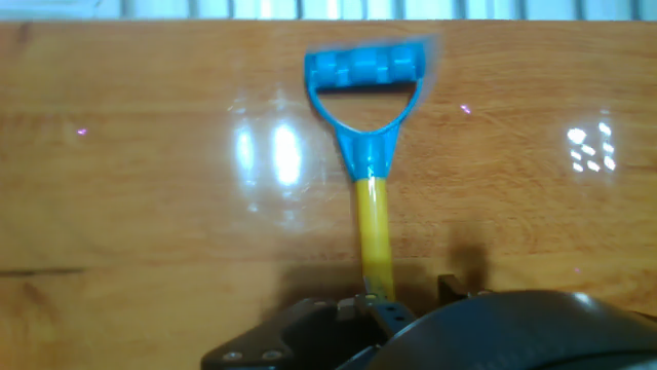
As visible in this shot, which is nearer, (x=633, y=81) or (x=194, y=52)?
(x=194, y=52)

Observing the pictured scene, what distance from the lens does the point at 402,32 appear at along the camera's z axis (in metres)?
0.324

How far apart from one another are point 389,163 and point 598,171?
0.152 m

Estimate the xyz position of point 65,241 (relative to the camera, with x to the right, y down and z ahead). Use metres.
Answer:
(-0.173, 0.035, 0.298)

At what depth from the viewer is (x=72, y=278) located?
11.72 inches

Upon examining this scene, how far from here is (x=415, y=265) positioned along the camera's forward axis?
0.317 m

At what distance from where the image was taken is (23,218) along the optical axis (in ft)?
0.974

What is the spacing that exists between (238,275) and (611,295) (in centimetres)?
25.9

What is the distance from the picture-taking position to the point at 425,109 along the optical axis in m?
0.323

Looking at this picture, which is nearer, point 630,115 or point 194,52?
point 194,52

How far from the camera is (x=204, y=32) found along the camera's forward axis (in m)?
0.313

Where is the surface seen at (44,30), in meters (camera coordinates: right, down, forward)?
(-0.190, -0.102, 0.304)

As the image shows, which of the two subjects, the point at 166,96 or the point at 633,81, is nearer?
the point at 166,96

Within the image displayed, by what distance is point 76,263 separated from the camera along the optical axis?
0.298 metres

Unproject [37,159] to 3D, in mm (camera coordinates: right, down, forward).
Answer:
(-191, -17, 299)

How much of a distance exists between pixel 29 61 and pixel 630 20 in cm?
41.9

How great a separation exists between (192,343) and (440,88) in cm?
23.9

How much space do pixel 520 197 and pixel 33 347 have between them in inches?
13.21

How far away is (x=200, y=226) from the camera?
306 mm

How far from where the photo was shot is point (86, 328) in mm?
297

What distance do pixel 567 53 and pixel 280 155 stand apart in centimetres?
21.7
